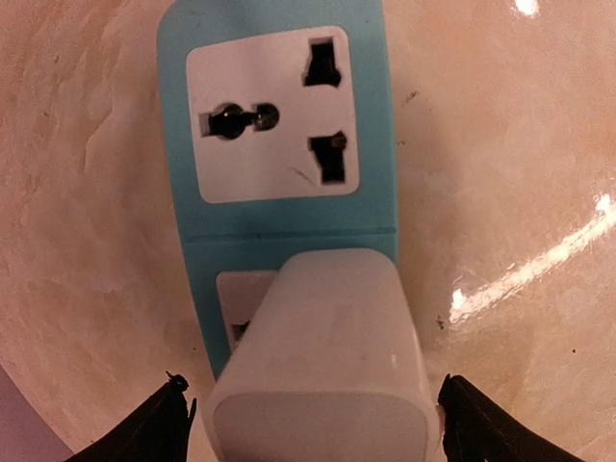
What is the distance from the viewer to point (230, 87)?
0.085 meters

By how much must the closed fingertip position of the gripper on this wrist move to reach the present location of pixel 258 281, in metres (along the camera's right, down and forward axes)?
(-0.016, -0.036, 0.005)

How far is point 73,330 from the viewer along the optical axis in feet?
0.433

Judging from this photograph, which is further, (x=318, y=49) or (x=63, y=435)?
(x=63, y=435)

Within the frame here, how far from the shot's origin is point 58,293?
0.127m

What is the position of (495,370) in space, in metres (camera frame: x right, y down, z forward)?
(0.071, 0.053, 0.109)

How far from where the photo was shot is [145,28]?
8.9 centimetres

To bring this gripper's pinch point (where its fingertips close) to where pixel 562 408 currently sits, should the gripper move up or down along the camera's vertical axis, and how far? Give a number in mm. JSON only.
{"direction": "down", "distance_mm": 31}

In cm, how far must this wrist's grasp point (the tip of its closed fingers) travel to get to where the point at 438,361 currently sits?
4.8

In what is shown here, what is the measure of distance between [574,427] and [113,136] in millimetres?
242

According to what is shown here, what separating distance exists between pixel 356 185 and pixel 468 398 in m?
0.064

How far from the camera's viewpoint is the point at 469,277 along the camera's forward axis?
10.0cm

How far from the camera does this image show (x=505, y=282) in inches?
3.89

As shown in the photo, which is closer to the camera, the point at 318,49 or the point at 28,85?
the point at 318,49

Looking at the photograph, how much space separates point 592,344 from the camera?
101mm

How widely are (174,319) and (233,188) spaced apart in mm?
60

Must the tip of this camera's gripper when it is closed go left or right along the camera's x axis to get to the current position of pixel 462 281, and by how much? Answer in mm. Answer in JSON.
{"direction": "right", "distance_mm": 48}

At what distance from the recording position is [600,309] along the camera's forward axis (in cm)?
9.6

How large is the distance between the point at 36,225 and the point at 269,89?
4.78 inches

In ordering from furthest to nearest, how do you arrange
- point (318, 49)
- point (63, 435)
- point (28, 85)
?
point (63, 435) > point (28, 85) > point (318, 49)

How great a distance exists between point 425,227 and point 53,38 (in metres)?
0.157

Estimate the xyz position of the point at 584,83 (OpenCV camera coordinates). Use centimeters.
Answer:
(8.8, -4.8, 7.6)

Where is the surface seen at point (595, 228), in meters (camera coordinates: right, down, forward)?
(0.100, -0.001, 0.089)

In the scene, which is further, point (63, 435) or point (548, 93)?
point (63, 435)

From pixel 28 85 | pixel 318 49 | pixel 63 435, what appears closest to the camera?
pixel 318 49

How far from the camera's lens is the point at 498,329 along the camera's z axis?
10.4 cm

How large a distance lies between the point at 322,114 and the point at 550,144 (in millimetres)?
71
